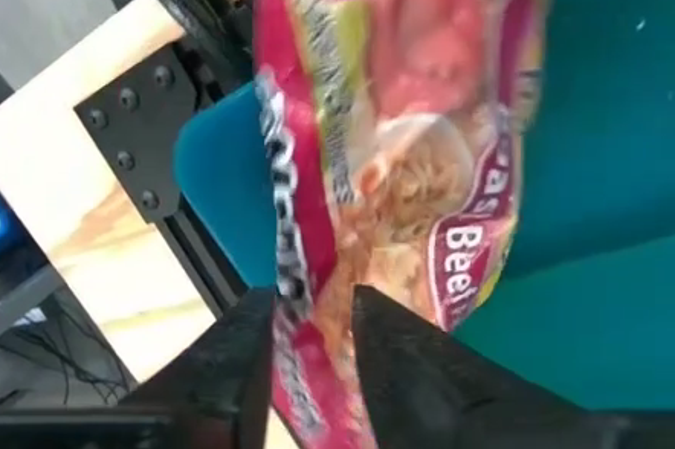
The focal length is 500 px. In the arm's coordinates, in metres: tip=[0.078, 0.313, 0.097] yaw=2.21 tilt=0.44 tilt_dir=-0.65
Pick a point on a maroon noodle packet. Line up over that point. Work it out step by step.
Maroon noodle packet: pixel (387, 168)
Where the gripper would land: (315, 304)
Gap right in the image ≈ 0.009 m
Gap up in the image ≈ 0.027 m
Image right, in the arm's axes = (cos(yaw), sin(yaw)) = (cos(2.21), sin(2.21)) = (-0.597, 0.803)
Image up, in the arm's axes = (-sin(yaw), cos(yaw)) = (-0.803, -0.597)
Move = gap right * image right + gap up * image up = 0.009 * (-0.597, 0.803) + 0.027 * (-0.803, -0.597) = (-0.027, -0.009) m
Target = tip + move = (0.078, 0.313) + (-0.027, -0.009) = (0.051, 0.304) m
Length of the move = sqrt((-0.027)^2 + (-0.009)^2) = 0.028 m
Lined up already (within 0.02 m)? 0.028 >= 0.02, so no
